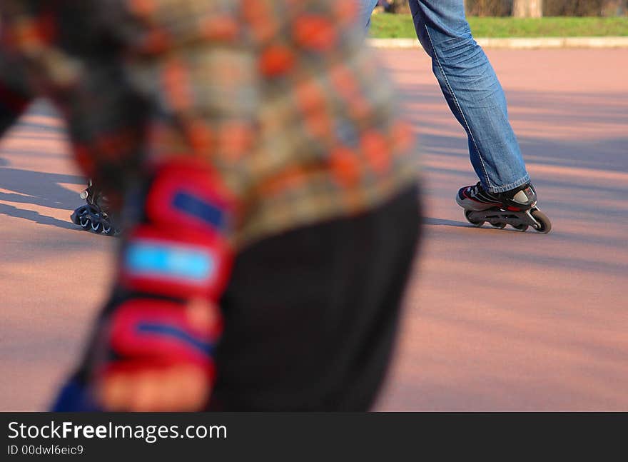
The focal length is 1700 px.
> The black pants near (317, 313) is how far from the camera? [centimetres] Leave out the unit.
208.2
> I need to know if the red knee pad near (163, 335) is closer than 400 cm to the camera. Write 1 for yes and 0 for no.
1
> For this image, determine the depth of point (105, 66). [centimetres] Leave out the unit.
205.3
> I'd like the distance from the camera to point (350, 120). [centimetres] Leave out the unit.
212.5
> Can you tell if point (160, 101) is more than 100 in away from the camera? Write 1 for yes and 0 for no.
0
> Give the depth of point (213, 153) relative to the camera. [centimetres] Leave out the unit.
191.4
